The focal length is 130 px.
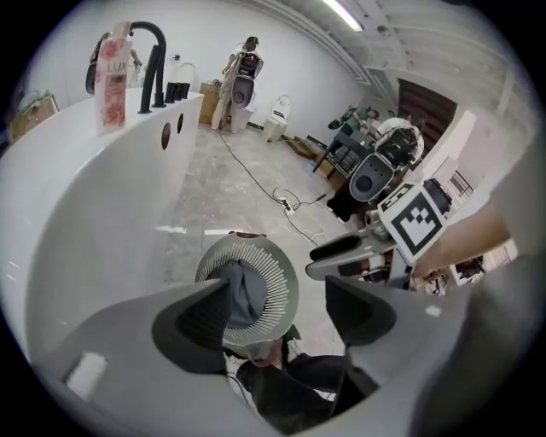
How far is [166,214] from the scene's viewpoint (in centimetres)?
51.2

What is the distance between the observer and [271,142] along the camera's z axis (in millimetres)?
2256

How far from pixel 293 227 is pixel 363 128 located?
268.0 centimetres

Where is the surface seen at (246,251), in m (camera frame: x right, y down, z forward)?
(-0.117, 0.138, 0.505)

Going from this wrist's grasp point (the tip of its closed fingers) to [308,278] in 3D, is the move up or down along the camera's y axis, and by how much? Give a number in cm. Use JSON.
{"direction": "down", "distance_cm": 34.2}

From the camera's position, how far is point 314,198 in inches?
59.22

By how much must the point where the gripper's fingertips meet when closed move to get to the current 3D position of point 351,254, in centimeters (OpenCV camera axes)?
(9.1, -0.5, 3.9)

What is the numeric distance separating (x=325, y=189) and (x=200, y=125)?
2.184 m

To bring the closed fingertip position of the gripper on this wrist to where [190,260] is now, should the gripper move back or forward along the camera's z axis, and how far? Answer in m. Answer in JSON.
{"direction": "forward", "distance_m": 0.435}

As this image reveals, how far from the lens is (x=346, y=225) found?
4.829 ft

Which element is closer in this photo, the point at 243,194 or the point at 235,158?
the point at 243,194

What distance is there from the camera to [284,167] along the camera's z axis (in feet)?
5.578

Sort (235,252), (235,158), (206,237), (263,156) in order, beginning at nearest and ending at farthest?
1. (235,252)
2. (206,237)
3. (235,158)
4. (263,156)

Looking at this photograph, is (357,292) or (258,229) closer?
(357,292)

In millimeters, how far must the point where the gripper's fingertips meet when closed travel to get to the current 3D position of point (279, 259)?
380

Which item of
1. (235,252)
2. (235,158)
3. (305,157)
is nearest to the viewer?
(235,252)

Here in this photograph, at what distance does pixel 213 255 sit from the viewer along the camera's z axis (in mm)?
409

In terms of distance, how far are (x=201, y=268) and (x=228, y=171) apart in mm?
988

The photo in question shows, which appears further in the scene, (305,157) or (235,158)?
(305,157)

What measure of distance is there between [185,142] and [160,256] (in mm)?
684

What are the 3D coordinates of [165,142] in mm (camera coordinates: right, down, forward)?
(-413, -284, 353)

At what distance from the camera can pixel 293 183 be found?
4.984 ft

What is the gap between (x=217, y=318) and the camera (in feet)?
0.200

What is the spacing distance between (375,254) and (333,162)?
2201 mm

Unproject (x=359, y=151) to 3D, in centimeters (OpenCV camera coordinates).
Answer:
(112.0, -87.3, 140.8)

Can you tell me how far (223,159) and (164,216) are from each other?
0.943 m

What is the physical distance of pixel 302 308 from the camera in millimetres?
622
